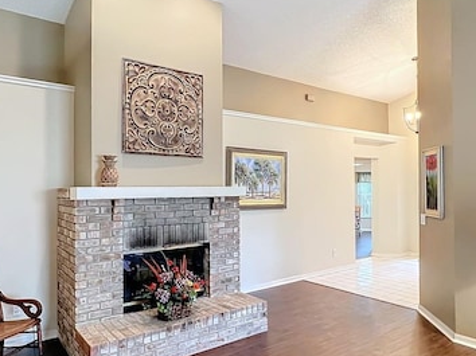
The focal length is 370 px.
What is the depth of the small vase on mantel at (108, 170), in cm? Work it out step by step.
Edge pixels: (109, 154), (108, 186)
Actual size ~ 30.5 cm
Size in the image = sqrt((109 - 108)**2 + (186 - 154)**2) = 32 px
Distance = focal length * actual size / size in the image = 370 * 30.5 / 32 = 352.7 cm
